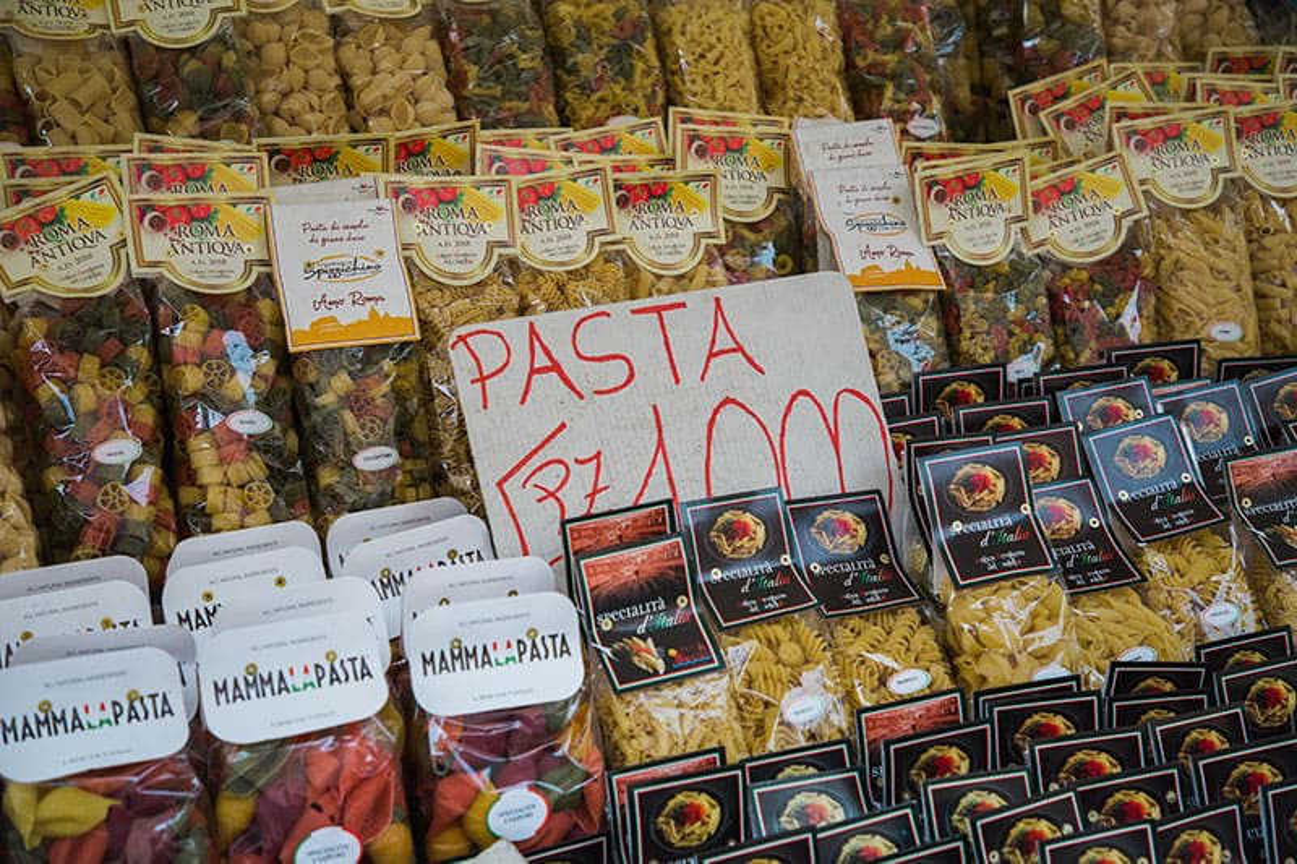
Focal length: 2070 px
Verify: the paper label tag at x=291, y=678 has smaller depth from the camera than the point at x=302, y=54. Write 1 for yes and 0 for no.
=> 1
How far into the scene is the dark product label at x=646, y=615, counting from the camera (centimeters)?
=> 138.6 cm
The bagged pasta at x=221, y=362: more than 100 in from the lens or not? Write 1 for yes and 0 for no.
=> 0
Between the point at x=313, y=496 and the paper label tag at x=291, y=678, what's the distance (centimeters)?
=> 32.7 cm
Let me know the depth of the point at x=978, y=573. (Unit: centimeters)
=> 143.7 cm
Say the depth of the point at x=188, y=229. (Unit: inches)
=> 60.3 in
